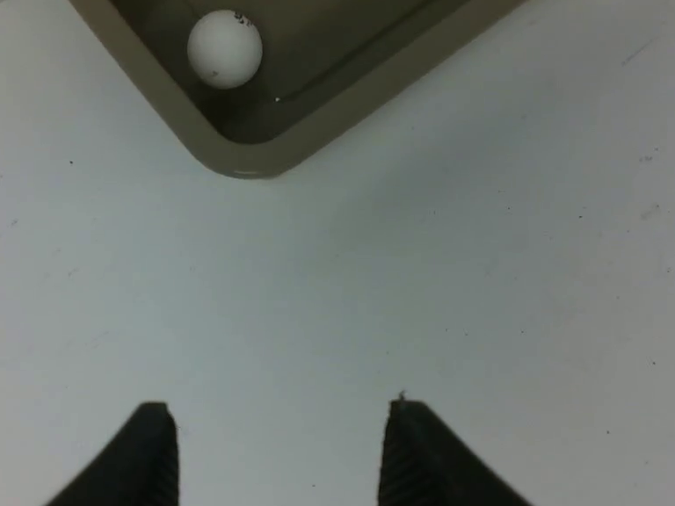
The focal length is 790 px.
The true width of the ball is 0.04 metres.
